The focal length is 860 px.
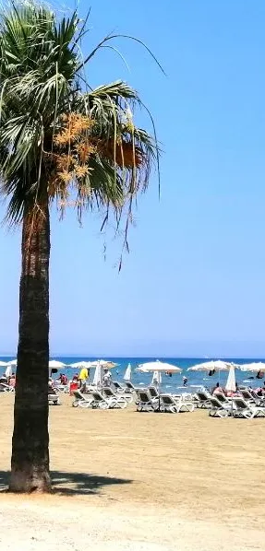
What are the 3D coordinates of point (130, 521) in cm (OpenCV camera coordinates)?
(-2, 244, 851)

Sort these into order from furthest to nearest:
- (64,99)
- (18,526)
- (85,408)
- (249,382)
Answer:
(249,382) → (85,408) → (64,99) → (18,526)

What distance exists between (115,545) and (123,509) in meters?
2.50

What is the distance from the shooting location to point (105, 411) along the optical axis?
97.5 feet

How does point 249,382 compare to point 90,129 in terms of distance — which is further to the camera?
point 249,382

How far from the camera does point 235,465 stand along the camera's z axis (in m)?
14.9

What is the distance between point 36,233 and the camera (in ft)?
34.3

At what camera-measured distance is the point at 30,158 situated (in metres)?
10.1

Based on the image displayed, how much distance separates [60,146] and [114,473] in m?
5.60

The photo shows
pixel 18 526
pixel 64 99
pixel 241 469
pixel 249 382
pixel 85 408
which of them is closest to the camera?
pixel 18 526

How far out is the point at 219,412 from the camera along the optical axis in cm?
2820

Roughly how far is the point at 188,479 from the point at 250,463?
9.05 feet

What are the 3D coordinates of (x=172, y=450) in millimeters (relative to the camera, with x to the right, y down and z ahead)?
(797, 3509, 17283)

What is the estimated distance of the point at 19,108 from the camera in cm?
1020

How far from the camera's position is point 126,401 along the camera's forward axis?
31.9 metres

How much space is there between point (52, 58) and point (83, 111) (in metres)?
0.76

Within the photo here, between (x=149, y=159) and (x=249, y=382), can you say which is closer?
(x=149, y=159)

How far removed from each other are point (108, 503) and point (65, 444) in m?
8.09

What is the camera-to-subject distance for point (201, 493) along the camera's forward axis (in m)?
11.3

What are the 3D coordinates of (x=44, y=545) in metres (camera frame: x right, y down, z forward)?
(-0.70, 2.16, 6.89)

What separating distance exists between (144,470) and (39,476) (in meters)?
3.91

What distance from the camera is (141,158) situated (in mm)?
10688
